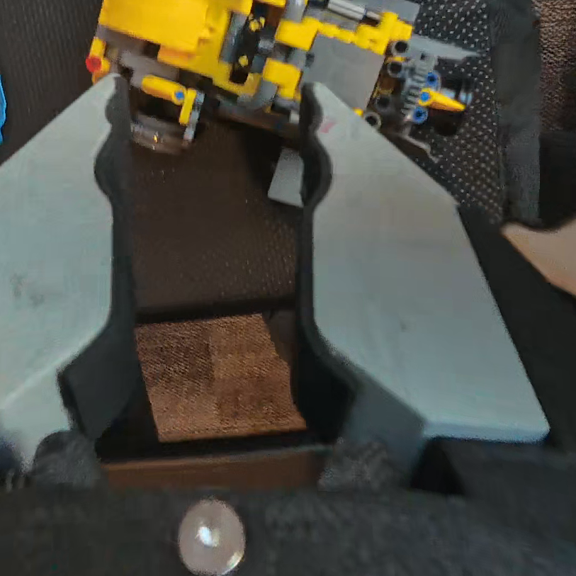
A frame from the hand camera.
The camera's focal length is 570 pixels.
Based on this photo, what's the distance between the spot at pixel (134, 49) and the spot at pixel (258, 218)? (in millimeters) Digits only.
118
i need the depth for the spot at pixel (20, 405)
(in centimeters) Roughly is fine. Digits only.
7
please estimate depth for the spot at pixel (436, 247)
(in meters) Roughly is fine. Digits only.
0.09
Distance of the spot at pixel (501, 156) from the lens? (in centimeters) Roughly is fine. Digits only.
32
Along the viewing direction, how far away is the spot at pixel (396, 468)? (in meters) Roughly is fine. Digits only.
0.08
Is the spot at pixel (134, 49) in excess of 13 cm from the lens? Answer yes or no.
yes
